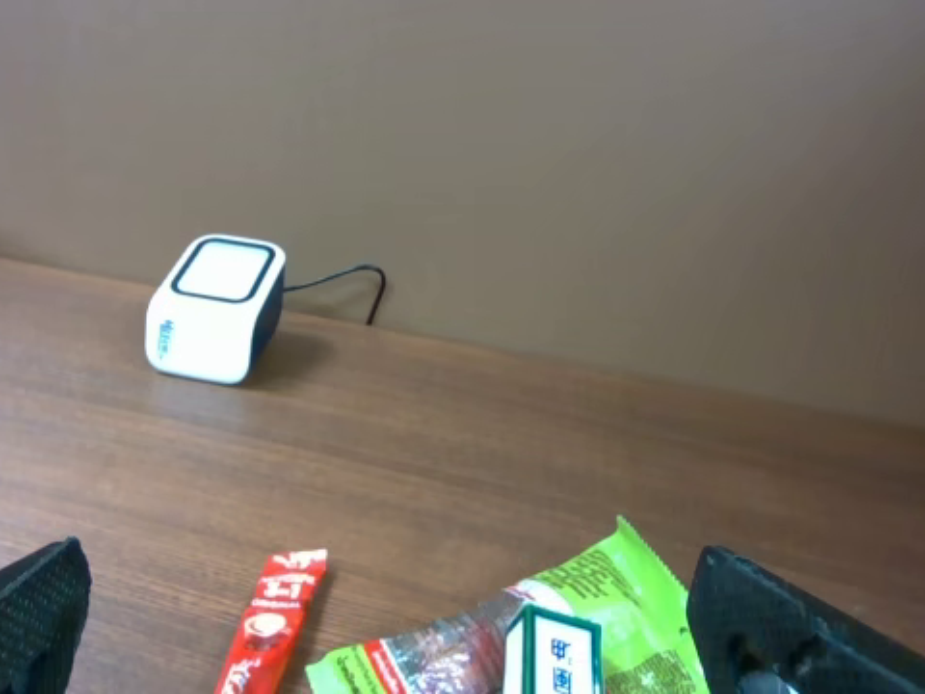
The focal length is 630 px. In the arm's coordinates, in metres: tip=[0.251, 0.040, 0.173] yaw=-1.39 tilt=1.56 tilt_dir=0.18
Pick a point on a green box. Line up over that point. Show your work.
Green box: pixel (552, 639)
Where the gripper would land: below the image
Gap right in the image ~ 0.078 m
Gap up in the image ~ 0.098 m
Image right, in the arm's axes = (cos(yaw), sin(yaw)) = (cos(-1.39), sin(-1.39)) = (0.180, -0.984)
Image up, in the arm's axes = (-sin(yaw), cos(yaw)) = (0.984, 0.180)
Move = gap right * image right + gap up * image up = 0.078 * (0.180, -0.984) + 0.098 * (0.984, 0.180) = (0.110, -0.059) m
New position = tip + move = (0.251, 0.040) + (0.110, -0.059) = (0.361, -0.019) m
Distance to move = sqrt(0.110**2 + (-0.059)**2) = 0.125 m
Lined up to begin with (within 0.02 m)? 0.125 >= 0.02, so no
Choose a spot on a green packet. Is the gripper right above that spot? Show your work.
Green packet: pixel (615, 587)
Where the gripper would land: below the image
Gap right in the image ~ 0.122 m
Gap up in the image ~ 0.143 m
Image right, in the arm's axes = (cos(yaw), sin(yaw)) = (cos(-1.39), sin(-1.39)) = (0.180, -0.984)
Image up, in the arm's axes = (-sin(yaw), cos(yaw)) = (0.984, 0.180)
Move = gap right * image right + gap up * image up = 0.122 * (0.180, -0.984) + 0.143 * (0.984, 0.180) = (0.163, -0.094) m
New position = tip + move = (0.251, 0.040) + (0.163, -0.094) = (0.414, -0.054) m
Distance to move = sqrt(0.163**2 + (-0.094)**2) = 0.188 m
Lined up (within 0.02 m)? 0.188 >= 0.02, so no
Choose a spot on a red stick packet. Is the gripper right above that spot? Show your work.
Red stick packet: pixel (293, 571)
Where the gripper would land: below the image
Gap right in the image ~ -0.030 m
Gap up in the image ~ 0.175 m
Image right, in the arm's axes = (cos(yaw), sin(yaw)) = (cos(-1.39), sin(-1.39)) = (0.180, -0.984)
Image up, in the arm's axes = (-sin(yaw), cos(yaw)) = (0.984, 0.180)
Move = gap right * image right + gap up * image up = -0.030 * (0.180, -0.984) + 0.175 * (0.984, 0.180) = (0.167, 0.061) m
New position = tip + move = (0.251, 0.040) + (0.167, 0.061) = (0.418, 0.101) m
Distance to move = sqrt(0.167**2 + 0.061**2) = 0.178 m
Lined up (within 0.02 m)? 0.178 >= 0.02, so no
